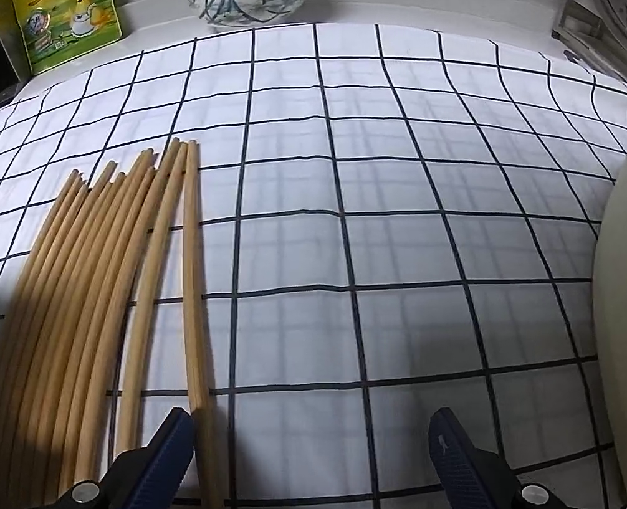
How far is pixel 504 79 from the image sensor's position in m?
0.253

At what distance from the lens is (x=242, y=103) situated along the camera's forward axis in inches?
9.05

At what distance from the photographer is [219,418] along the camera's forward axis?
0.118 m

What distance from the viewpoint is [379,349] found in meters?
0.133

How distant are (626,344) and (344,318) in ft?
0.351

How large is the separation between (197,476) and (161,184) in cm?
14.0

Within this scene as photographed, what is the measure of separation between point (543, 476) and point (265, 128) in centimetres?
21.6

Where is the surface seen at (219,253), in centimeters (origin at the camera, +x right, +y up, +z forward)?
(-4.0, 0.1, 16.0)

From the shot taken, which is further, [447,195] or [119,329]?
[447,195]

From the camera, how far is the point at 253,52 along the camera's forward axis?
260 mm

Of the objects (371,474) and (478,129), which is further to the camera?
(478,129)

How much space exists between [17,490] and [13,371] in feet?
0.173

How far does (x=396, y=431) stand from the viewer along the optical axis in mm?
115

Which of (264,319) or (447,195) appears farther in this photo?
(447,195)

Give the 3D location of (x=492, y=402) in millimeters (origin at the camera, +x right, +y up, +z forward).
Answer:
(65, -51, 120)

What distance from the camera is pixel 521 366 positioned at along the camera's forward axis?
127 millimetres

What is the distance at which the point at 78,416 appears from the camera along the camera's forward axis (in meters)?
0.114

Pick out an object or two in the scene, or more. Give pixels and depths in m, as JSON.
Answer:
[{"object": "outermost chopstick", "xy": [199, 374], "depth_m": 0.127}, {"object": "dozen bamboo chopsticks", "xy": [74, 349], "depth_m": 0.130}, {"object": "checked cloth", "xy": [373, 275], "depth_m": 0.152}]
